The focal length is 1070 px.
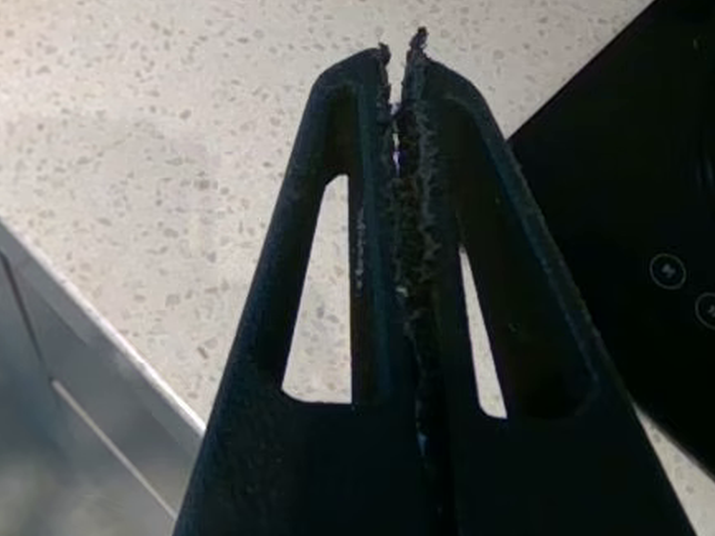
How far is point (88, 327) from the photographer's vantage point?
1.109 ft

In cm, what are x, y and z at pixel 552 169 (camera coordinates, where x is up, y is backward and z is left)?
(3.5, -36.7, -6.6)

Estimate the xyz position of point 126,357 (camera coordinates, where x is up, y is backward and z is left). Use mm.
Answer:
(-26, -329, 71)

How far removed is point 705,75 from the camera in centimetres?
39.3

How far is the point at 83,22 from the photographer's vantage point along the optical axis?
366 mm

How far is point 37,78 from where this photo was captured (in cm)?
35.5

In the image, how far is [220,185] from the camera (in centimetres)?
35.1

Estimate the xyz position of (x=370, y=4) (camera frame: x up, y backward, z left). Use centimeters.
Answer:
(9.8, -38.7, -0.5)

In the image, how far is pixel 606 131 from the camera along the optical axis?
0.377 metres

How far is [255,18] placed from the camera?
1.239ft

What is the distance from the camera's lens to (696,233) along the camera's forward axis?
14.43 inches

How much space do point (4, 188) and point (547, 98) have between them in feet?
0.629

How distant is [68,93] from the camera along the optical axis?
1.165 ft
